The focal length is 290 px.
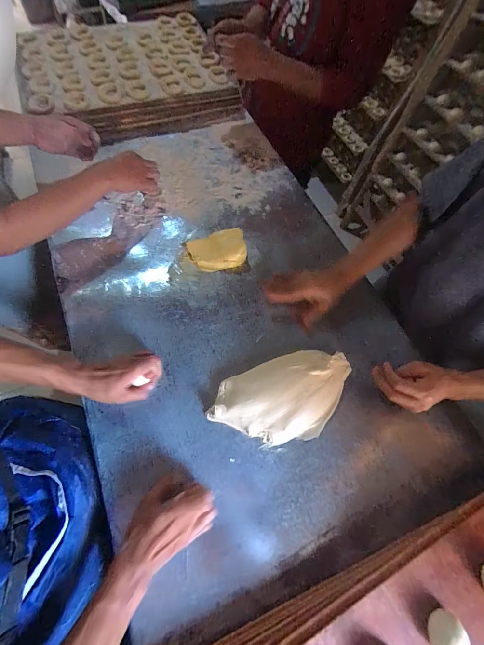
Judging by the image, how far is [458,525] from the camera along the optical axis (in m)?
0.442

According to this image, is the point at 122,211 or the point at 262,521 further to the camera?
the point at 122,211

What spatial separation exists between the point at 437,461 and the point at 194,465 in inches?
16.41

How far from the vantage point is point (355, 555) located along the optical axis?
45.3cm

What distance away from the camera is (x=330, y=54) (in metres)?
0.723

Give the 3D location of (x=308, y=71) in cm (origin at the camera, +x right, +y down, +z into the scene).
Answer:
(18.2, -68.9, 77.0)

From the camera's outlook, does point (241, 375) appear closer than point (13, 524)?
No

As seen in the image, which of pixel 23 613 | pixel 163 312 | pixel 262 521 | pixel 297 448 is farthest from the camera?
pixel 163 312

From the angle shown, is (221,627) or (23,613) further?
(221,627)

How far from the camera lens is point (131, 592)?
1.180 feet

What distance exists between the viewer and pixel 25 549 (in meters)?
0.330

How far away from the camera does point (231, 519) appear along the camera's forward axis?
0.459 metres

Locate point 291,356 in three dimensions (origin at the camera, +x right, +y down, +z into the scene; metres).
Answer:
(0.091, 0.061, 0.552)

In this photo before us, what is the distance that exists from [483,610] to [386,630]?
0.135 m

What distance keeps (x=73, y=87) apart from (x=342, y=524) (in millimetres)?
1271

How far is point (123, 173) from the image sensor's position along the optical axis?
0.655 meters

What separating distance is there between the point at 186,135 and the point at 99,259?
474 millimetres

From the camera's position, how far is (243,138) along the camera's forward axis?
2.793 feet

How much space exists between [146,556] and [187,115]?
105.4 cm

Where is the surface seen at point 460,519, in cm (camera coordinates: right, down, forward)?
(31.2, 28.1, 44.9)

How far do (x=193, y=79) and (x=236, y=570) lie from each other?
1.151 m

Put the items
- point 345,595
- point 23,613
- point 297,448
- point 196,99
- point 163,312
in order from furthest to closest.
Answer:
1. point 196,99
2. point 163,312
3. point 297,448
4. point 345,595
5. point 23,613

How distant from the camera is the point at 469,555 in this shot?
0.429m
